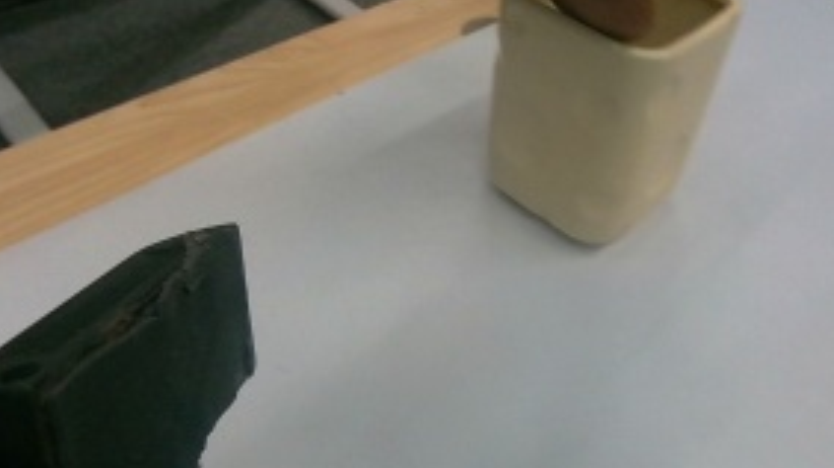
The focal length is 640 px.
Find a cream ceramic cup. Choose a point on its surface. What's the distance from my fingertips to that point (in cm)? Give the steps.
Where the fingertips would meet: pixel (560, 271), depth ≈ 11.4 cm
Cream ceramic cup: pixel (598, 99), depth ≈ 24.9 cm
Forward = object depth − fingertip depth = 24.9 − 11.4 = 13.5 cm
Right of the fingertips ≈ 2.6 cm
Down from the fingertips ≈ -5.8 cm
Distance = √(forward² + right² + down²) = √(13.5² + 2.6² + (-5.8)²) = 14.9 cm
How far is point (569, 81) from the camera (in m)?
0.25
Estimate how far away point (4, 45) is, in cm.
143.0
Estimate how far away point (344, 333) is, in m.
0.27
